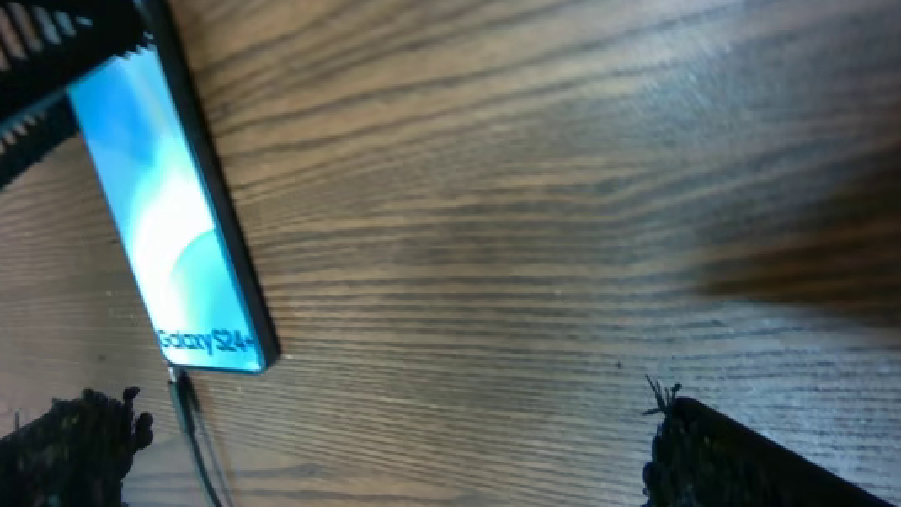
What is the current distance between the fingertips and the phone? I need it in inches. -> About 6.3 in from the phone.
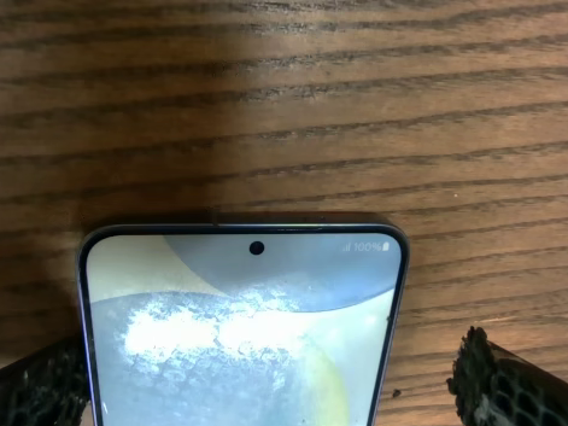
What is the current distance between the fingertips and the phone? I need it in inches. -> About 0.6 in from the phone.
